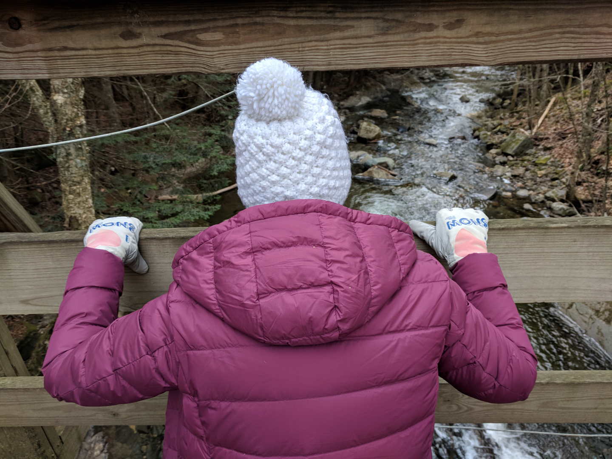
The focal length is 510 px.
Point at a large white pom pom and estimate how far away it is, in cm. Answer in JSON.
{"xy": [270, 90], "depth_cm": 91.8}
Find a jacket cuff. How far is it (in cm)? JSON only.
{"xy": [96, 270], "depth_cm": 102.5}
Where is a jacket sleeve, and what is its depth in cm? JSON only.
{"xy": [107, 340], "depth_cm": 92.7}
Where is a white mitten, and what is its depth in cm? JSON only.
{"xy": [454, 233], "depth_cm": 105.3}
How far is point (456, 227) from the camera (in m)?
1.05
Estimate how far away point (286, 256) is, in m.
0.82
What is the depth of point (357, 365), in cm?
87.5
